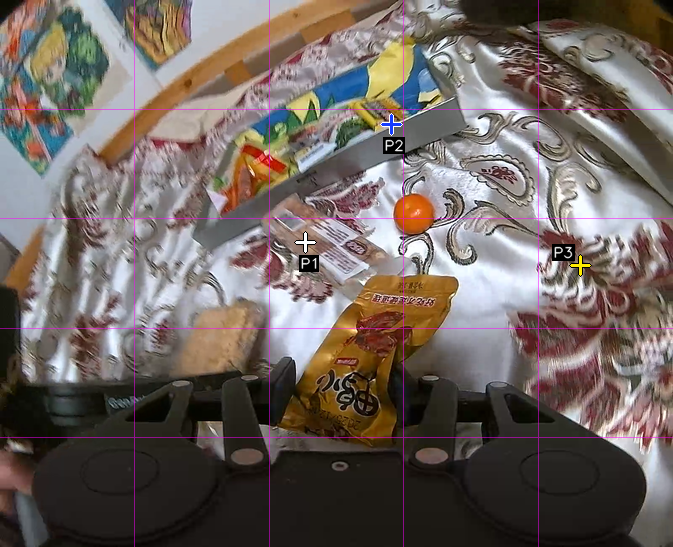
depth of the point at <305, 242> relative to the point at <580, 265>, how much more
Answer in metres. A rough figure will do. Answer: Estimated 0.09 m.
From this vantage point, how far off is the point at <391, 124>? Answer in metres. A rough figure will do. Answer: Its depth is about 0.27 m.
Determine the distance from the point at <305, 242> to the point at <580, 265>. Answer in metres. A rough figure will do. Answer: Straight line: 0.21 m.
